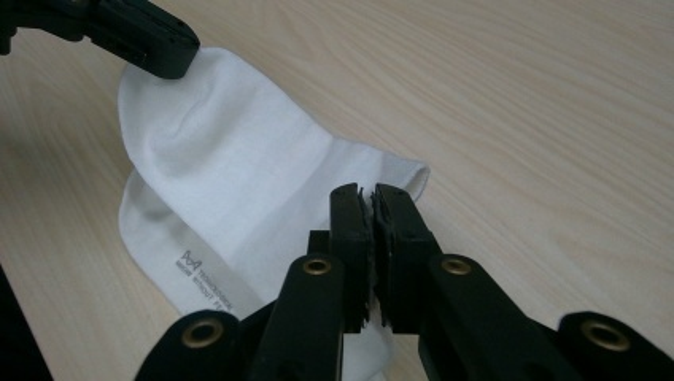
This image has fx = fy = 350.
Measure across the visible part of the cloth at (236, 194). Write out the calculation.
Real size ≈ 12.8 cm
Endpoints: (173, 304), (291, 100)
Size in the image = √((291 - 173)² + (304 - 100)²) = 236 px
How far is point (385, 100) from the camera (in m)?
0.239
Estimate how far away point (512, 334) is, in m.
0.052
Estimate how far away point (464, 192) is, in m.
0.206
